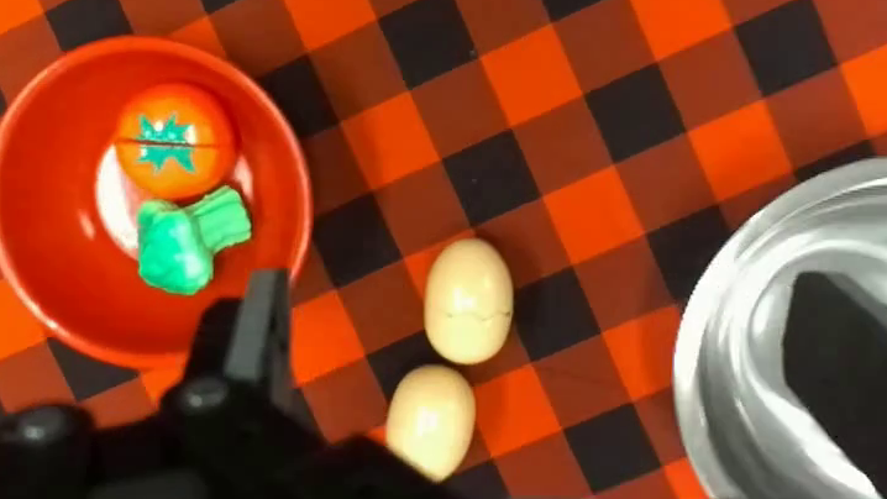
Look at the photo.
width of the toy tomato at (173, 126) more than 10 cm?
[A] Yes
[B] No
B
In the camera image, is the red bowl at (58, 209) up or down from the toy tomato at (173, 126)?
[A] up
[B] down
B
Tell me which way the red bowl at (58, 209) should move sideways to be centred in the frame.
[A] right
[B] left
A
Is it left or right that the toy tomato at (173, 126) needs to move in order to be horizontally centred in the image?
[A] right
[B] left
A
